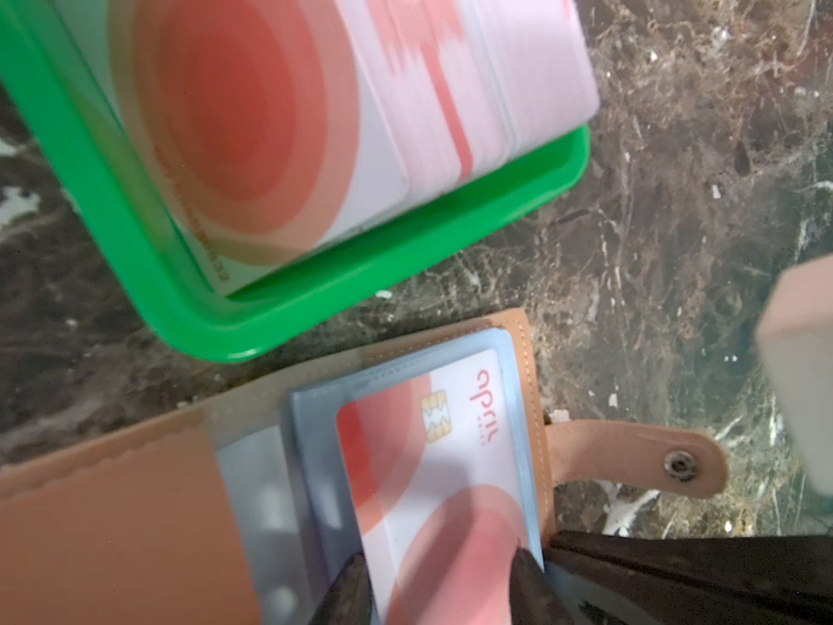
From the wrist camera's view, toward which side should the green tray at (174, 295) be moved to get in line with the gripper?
Right.
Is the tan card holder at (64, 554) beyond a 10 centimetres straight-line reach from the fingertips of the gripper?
No.
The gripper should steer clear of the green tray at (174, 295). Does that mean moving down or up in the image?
Down.
